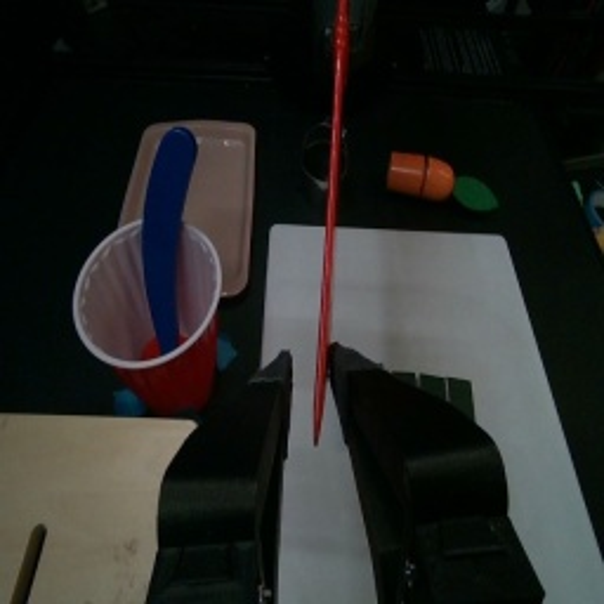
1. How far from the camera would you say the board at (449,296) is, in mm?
~433 millimeters
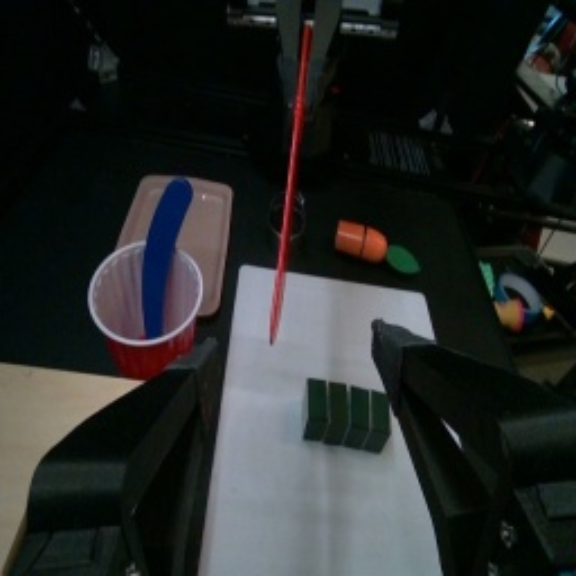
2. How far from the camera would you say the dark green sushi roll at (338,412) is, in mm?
~383 millimeters
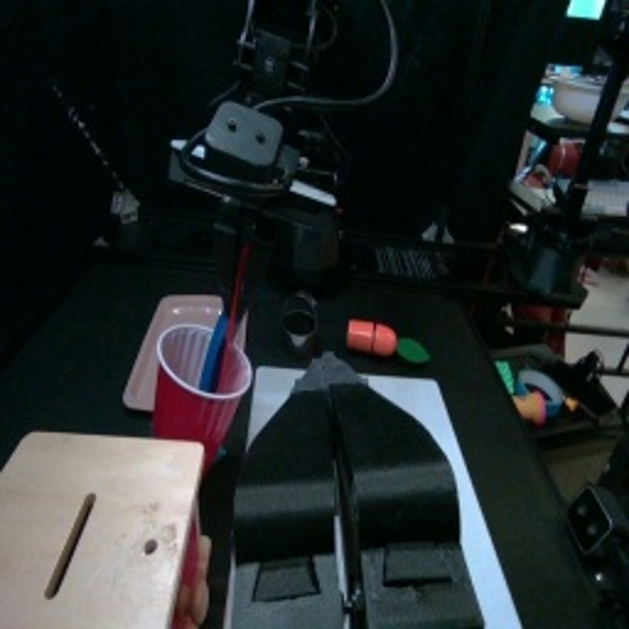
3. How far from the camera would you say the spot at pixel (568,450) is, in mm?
~782 millimeters
